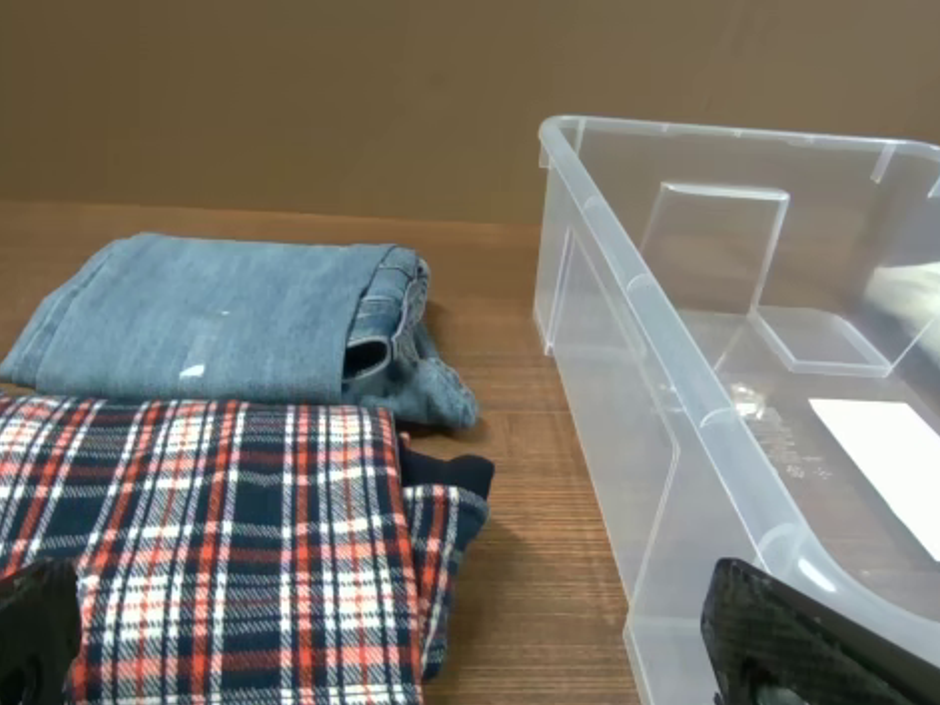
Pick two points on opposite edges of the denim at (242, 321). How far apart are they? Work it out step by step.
Actual span: about 22.9 cm
Edge pixels: (40, 304), (430, 337)
Span in pixels = sqrt((430 - 40)^2 + (337 - 304)^2) = 391 px
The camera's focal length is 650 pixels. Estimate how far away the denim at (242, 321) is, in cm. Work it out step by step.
Distance = focal length * actual span / span in pixels = 650 * 22.9 / 391 = 38.1 cm
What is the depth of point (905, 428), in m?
0.39
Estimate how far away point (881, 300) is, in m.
0.46
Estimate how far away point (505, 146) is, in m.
0.58
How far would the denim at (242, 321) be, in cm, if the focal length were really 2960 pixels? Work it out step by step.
Distance = focal length * actual span / span in pixels = 2960 * 22.9 / 391 = 173.4 cm
